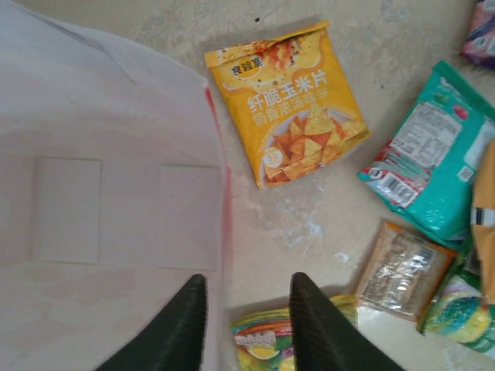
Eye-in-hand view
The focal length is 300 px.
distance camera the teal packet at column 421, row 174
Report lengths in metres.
The depth is 0.293 metres.

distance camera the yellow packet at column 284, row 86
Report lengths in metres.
The depth is 0.310 metres.

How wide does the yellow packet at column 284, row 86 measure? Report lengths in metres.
0.127 metres wide.

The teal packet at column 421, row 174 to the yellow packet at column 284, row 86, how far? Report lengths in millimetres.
That's roughly 162 millimetres.

